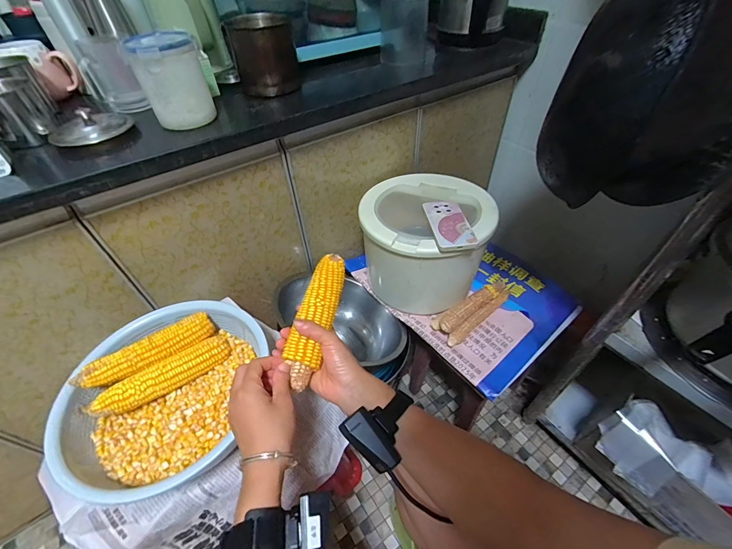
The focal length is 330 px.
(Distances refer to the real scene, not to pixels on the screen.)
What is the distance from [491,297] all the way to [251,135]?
0.59m

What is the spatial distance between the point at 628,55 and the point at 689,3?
5.5 centimetres

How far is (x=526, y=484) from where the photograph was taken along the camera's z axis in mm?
333

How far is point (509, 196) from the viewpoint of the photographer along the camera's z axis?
112.9cm

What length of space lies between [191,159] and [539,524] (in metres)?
0.63

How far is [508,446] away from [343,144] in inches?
35.33

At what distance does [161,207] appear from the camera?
554mm

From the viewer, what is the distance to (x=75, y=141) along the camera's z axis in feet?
1.67

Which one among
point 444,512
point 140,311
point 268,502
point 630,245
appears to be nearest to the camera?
point 268,502

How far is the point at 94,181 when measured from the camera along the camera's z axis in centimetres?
45.3

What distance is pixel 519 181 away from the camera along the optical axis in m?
1.06

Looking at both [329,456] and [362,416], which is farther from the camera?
[329,456]

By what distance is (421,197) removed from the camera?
2.527 feet

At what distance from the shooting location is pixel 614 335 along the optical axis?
60.4 cm

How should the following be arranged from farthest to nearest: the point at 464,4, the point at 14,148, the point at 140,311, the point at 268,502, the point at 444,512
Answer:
the point at 464,4, the point at 140,311, the point at 14,148, the point at 444,512, the point at 268,502

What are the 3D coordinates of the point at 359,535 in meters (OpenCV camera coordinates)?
(-0.016, 0.632, 0.792)

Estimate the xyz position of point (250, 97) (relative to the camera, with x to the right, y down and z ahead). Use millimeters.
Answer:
(-223, -342, 632)

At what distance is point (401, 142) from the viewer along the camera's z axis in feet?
2.58

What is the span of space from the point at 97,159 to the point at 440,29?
2.576ft

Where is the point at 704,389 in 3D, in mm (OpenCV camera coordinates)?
(550, 187, 532)

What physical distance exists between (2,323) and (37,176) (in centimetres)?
24.1

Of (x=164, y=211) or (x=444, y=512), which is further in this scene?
(x=164, y=211)
